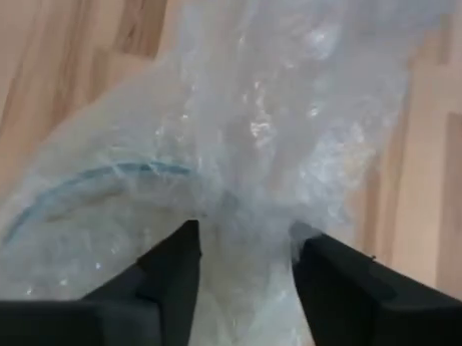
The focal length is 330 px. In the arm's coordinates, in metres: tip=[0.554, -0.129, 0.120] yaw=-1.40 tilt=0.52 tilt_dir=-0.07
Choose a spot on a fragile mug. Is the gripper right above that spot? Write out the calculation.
Fragile mug: pixel (85, 215)
Going straight down, the gripper lands at: (212, 235)
Offset right in the image ≈ -0.080 m
Offset up in the image ≈ 0.013 m
Image right, in the arm's axes = (cos(yaw), sin(yaw)) = (cos(-1.40), sin(-1.40)) = (0.170, -0.985)
Image up, in the arm's axes = (-sin(yaw), cos(yaw)) = (0.985, 0.170)
Move = offset right × image right + offset up × image up = -0.080 × (0.170, -0.985) + 0.013 × (0.985, 0.170) = (-0.001, 0.081) m
New position = tip + move = (0.554, -0.129) + (-0.001, 0.081) = (0.553, -0.048) m
Length of the move = √((-0.001)² + 0.081²) = 0.081 m
Lined up (within 0.02 m)? 0.081 ≥ 0.02, so no
